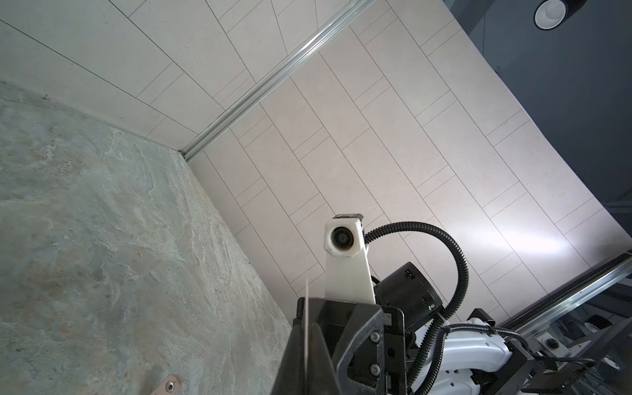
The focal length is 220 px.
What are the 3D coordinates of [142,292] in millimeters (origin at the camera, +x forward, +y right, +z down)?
(333, -245, 116)

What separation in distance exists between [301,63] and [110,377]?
2.745ft

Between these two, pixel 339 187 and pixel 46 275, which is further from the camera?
pixel 339 187

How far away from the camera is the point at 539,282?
2.177ft

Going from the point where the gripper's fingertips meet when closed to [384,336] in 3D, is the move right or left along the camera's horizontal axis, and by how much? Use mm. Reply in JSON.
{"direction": "right", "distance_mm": 71}

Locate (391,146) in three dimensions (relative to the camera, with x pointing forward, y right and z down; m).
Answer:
(0.716, 0.284, -0.192)

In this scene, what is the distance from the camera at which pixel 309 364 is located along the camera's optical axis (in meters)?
0.07

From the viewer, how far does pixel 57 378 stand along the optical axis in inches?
8.18

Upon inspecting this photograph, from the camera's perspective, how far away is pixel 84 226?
316 mm

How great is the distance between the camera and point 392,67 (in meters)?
0.72

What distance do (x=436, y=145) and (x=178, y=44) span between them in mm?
743

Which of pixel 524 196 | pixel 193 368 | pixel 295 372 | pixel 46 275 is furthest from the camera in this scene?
pixel 524 196

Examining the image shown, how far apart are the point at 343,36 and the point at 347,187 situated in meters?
0.47

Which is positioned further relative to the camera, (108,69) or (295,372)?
(108,69)

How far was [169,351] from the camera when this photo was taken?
315 millimetres

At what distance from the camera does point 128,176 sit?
1.491 feet

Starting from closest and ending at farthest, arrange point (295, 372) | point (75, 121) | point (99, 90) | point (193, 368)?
point (295, 372) < point (193, 368) < point (75, 121) < point (99, 90)

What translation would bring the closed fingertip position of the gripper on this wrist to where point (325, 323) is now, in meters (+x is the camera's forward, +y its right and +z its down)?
(0.103, 0.020, 0.043)

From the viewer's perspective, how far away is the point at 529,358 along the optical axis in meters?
0.33

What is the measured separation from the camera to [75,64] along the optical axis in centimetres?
39.6

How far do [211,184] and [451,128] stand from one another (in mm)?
818

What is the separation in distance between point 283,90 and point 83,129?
53.9 cm

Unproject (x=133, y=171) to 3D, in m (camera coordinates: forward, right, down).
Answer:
(0.478, -0.370, -0.080)

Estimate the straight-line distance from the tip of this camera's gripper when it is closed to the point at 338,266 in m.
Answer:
0.13

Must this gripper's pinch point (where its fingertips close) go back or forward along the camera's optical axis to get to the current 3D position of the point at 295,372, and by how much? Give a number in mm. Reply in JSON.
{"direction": "back", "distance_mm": 27}

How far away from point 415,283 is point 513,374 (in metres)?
0.25

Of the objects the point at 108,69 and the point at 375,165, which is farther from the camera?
the point at 375,165
